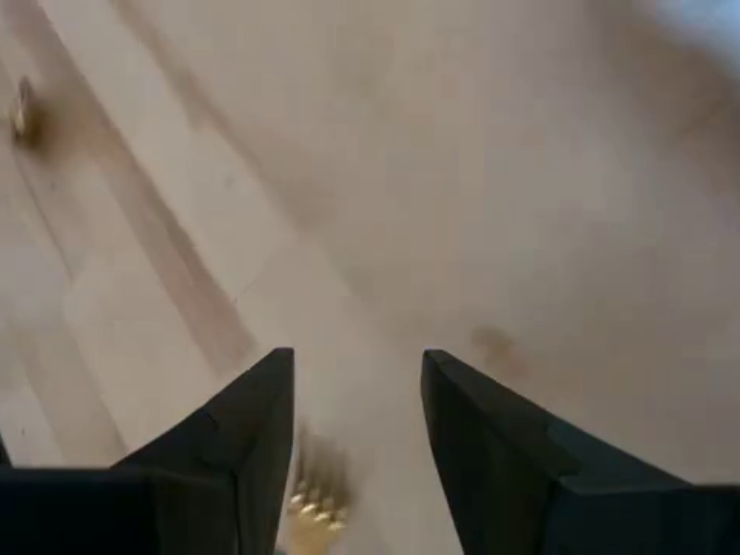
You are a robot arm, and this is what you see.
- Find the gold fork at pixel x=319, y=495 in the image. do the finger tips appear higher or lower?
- higher
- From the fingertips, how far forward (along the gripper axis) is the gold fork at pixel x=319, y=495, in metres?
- 0.053 m
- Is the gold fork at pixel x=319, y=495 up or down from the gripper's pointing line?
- down
